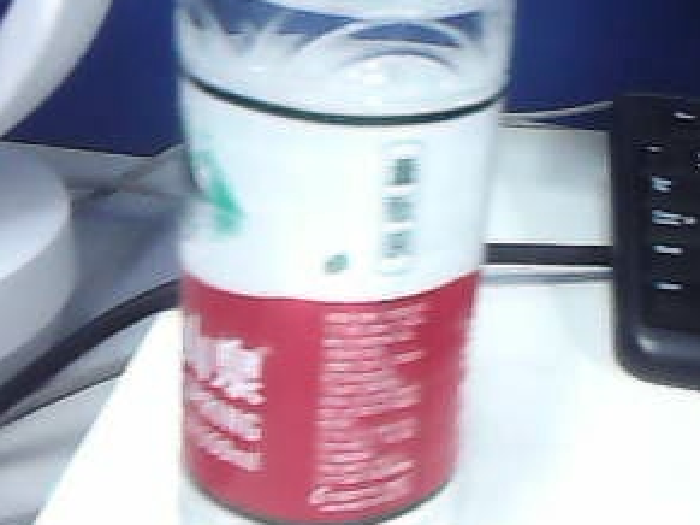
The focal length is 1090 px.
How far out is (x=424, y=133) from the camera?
0.648 ft

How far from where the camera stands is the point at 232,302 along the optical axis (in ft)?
0.705

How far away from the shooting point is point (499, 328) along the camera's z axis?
37.5 centimetres

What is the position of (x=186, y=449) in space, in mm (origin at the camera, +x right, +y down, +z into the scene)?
(-34, 39, 243)

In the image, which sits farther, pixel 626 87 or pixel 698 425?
pixel 626 87

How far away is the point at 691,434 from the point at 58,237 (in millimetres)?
241

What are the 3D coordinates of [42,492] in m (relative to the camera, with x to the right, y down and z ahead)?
(-0.093, 0.070, 0.364)

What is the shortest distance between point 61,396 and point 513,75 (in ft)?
0.911

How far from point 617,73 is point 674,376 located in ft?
0.794

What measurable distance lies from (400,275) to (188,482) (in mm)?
71

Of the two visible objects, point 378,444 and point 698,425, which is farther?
point 698,425

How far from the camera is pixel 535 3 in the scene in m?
0.532

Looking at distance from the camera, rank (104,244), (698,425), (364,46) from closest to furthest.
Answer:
(364,46), (698,425), (104,244)

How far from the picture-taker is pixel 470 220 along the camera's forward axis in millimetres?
215

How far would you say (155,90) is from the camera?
0.595 m

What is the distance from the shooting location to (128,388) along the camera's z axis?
330 mm

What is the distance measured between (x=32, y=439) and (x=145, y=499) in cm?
10.7

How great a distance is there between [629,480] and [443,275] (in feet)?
0.408

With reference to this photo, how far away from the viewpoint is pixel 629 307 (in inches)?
14.09

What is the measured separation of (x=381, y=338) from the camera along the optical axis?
213mm

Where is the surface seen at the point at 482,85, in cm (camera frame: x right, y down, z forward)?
(2.5, -3.3, 20.2)

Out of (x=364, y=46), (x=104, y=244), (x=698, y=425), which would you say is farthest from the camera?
(x=104, y=244)

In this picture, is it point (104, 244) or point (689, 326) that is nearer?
point (689, 326)
